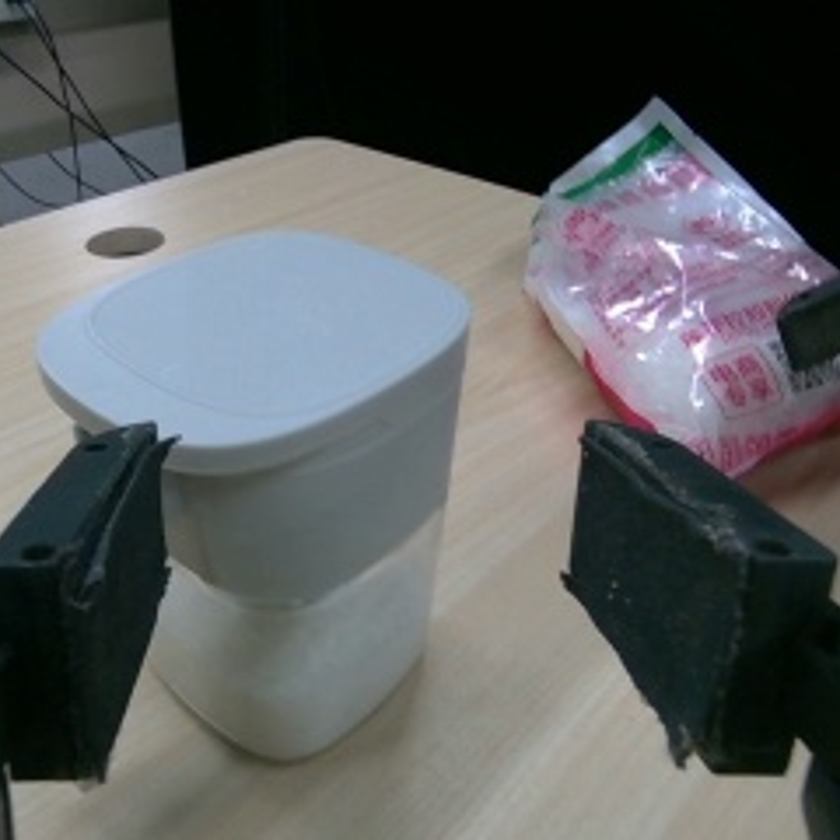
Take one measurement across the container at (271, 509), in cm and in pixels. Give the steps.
Actual span: about 12.8 cm
Edge pixels: (217, 244), (389, 692)
Span in pixels = sqrt((389 - 217)^2 + (692 - 244)^2) = 480 px
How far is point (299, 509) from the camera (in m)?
0.147
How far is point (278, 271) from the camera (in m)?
0.187
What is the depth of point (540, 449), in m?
0.308
